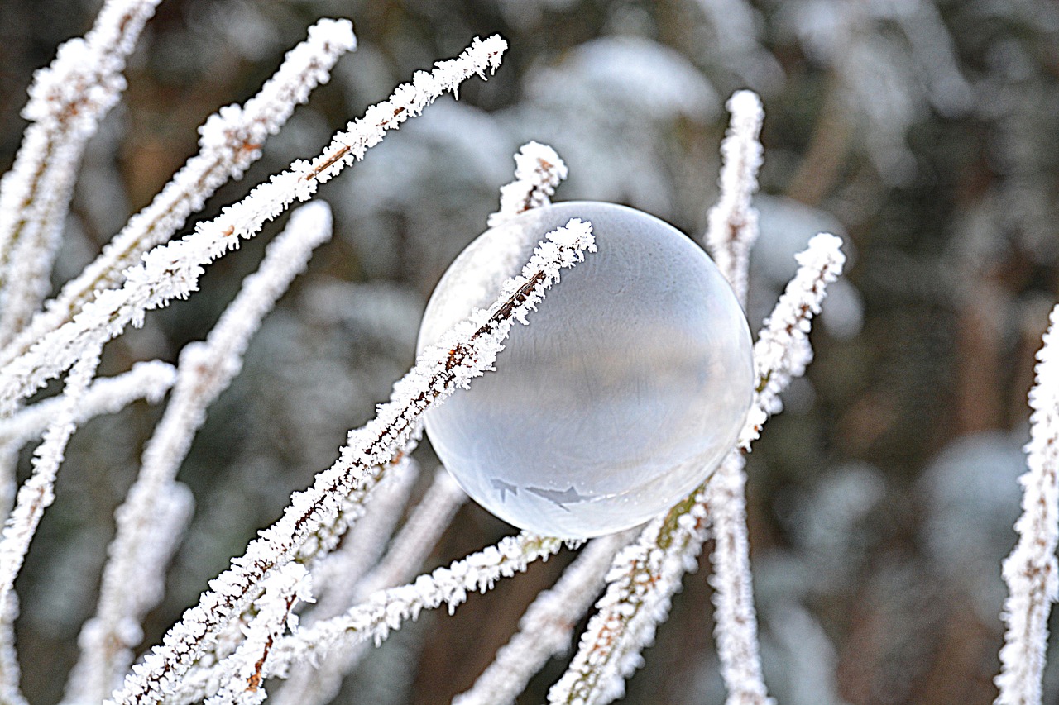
Operator: Tell me the width of the translucent sphere in the real world. No need to be exact.
Robot: about 0.04 m
